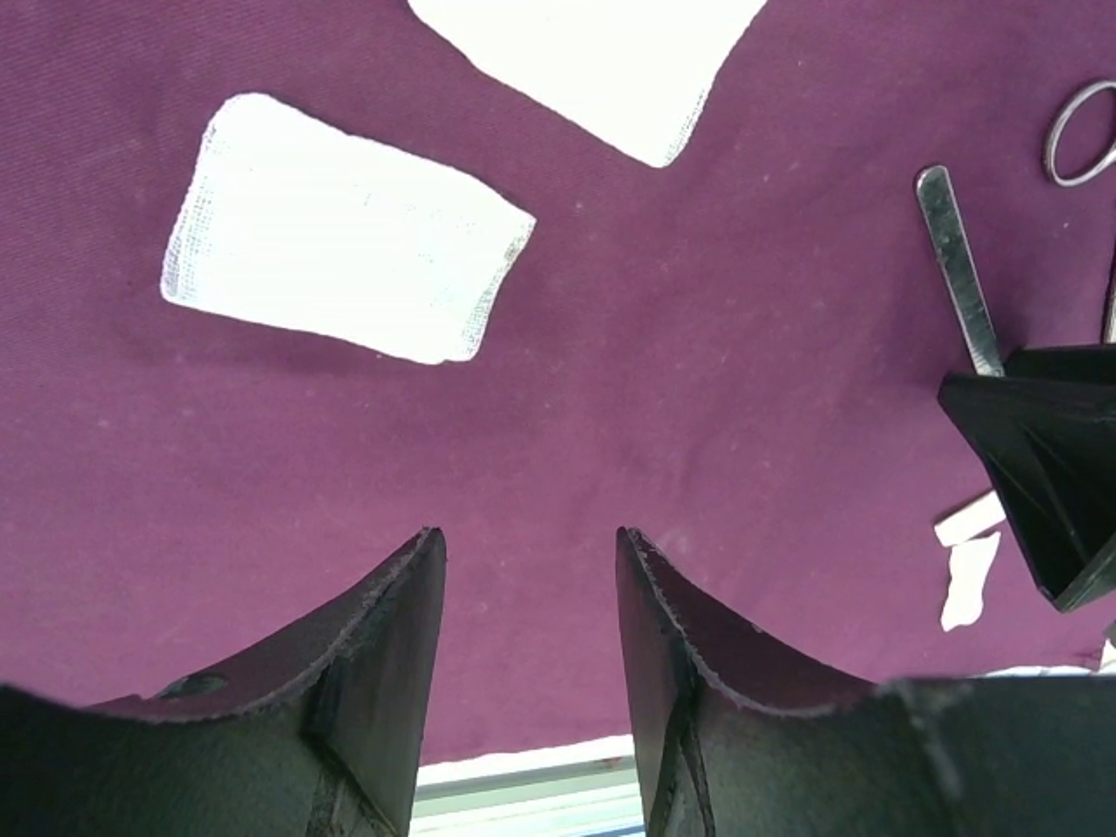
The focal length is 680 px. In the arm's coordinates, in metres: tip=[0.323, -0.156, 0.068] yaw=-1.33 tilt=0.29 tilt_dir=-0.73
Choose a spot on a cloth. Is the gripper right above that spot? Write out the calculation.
Cloth: at (722, 340)
Spot straight below the gripper: (492, 397)
Error right in the picture ≈ 0.068 m
Error up in the picture ≈ 0.009 m
Picture right, in the arm's axes = (cos(yaw), sin(yaw)) = (cos(-1.33), sin(-1.33)) = (0.238, -0.971)
Picture up, in the arm's axes = (-sin(yaw), cos(yaw)) = (0.971, 0.238)
Move = error right · picture right + error up · picture up = 0.068 · (0.238, -0.971) + 0.009 · (0.971, 0.238) = (0.025, -0.064) m
Target = tip + move = (0.323, -0.156) + (0.025, -0.064) = (0.348, -0.220) m
Length of the move = √(0.025² + (-0.064)²) = 0.069 m
Lined up (within 0.02 m)? 0.069 ≥ 0.02, so no
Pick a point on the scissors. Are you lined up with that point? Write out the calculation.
Scissors: at (1052, 147)
Spot straight below the gripper: (492, 397)
Error right in the picture ≈ 0.154 m
Error up in the picture ≈ 0.059 m
Picture right, in the arm's axes = (cos(yaw), sin(yaw)) = (cos(-1.33), sin(-1.33)) = (0.238, -0.971)
Picture up, in the arm's axes = (-sin(yaw), cos(yaw)) = (0.971, 0.238)
Move = error right · picture right + error up · picture up = 0.154 · (0.238, -0.971) + 0.059 · (0.971, 0.238) = (0.094, -0.135) m
Target = tip + move = (0.323, -0.156) + (0.094, -0.135) = (0.417, -0.291) m
Length of the move = √(0.094² + (-0.135)²) = 0.165 m
Lined up (within 0.02 m)? 0.165 ≥ 0.02, so no
